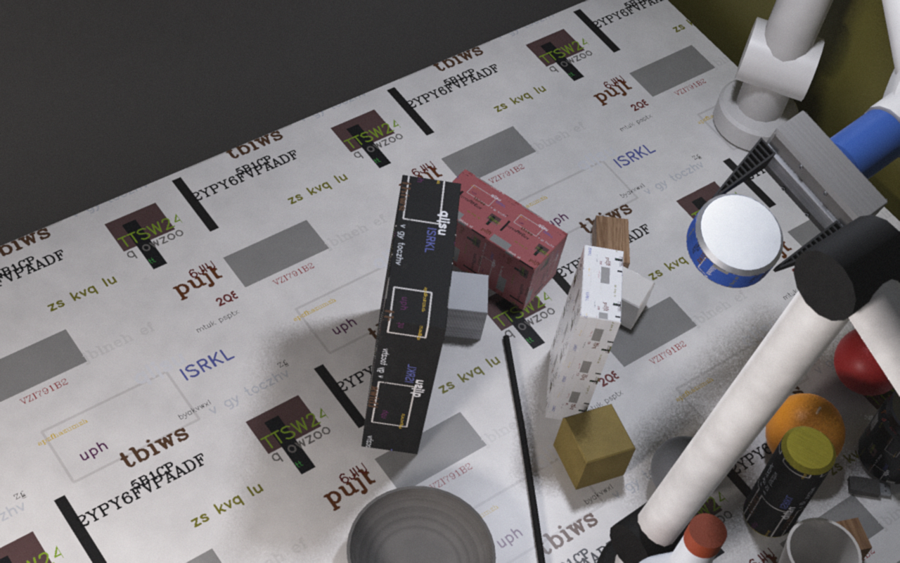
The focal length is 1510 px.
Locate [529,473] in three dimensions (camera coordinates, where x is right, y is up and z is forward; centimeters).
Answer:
(8.0, -19.2, 151.1)

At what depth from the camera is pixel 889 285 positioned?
3.268 ft

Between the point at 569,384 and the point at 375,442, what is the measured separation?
20.3cm

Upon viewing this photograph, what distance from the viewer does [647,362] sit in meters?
1.62

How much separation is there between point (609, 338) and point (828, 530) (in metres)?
0.28

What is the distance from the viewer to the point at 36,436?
1.47m

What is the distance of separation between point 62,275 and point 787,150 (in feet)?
2.48

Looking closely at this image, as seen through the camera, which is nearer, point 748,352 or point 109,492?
point 109,492

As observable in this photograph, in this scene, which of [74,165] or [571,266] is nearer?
[74,165]

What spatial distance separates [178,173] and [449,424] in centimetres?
43.2

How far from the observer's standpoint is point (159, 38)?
151.7 centimetres

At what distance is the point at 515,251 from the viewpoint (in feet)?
5.23

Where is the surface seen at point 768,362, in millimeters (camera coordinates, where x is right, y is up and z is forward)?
(232, -59, 1096)

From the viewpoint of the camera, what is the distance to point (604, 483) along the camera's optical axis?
1524 mm

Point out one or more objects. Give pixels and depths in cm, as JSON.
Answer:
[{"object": "block", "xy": [467, 305], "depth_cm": 157.3}, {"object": "cube", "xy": [593, 446], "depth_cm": 148.4}]

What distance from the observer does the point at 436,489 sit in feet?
4.78

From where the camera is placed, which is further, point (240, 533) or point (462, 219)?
point (462, 219)

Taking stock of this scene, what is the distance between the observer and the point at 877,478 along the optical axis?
5.135ft
